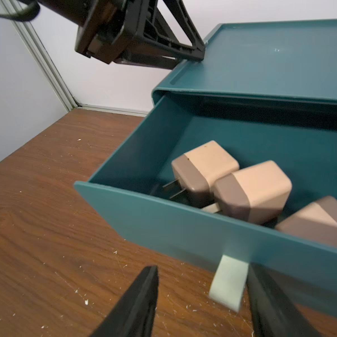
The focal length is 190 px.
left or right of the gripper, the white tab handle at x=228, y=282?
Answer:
I'd say right.
